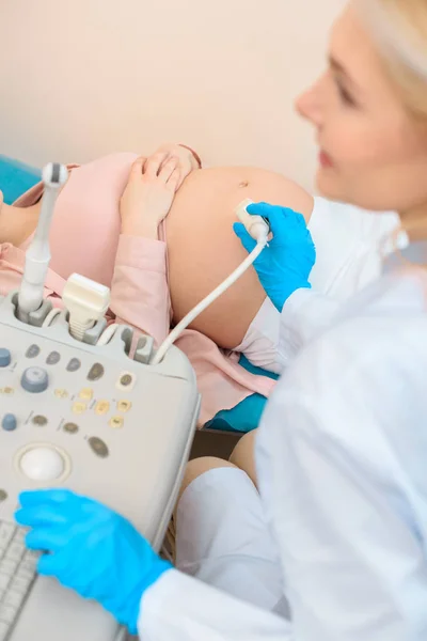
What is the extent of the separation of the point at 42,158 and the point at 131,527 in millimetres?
1225

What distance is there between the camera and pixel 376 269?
113cm

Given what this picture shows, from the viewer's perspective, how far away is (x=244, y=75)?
132 cm

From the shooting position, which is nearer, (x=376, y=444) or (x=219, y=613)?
(x=376, y=444)

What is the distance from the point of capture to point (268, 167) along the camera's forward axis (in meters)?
1.41

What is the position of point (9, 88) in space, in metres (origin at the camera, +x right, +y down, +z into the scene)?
(-0.50, -0.57, 1.46)

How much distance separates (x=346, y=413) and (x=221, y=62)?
109 cm

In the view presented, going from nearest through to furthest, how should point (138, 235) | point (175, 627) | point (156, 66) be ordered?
point (175, 627) → point (138, 235) → point (156, 66)

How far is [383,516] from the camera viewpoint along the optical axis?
1.46ft

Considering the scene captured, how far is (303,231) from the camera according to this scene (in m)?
1.01

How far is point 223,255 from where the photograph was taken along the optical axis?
1.09 metres

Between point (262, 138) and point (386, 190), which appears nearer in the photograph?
point (386, 190)

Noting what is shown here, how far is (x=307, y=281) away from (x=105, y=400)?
0.57 metres

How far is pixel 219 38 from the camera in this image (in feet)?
4.23

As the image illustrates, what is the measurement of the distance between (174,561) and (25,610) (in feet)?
1.16

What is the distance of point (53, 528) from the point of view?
48 cm

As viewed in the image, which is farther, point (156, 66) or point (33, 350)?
point (156, 66)

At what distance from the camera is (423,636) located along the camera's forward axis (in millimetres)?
451

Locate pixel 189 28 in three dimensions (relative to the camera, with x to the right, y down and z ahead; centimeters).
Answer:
(-5, -63, 129)

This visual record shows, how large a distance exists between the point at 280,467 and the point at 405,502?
0.10 meters

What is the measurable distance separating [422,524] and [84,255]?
851 mm

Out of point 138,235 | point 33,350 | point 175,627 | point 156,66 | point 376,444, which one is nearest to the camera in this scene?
point 376,444

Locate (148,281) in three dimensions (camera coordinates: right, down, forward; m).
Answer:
(-0.11, -0.07, 1.03)
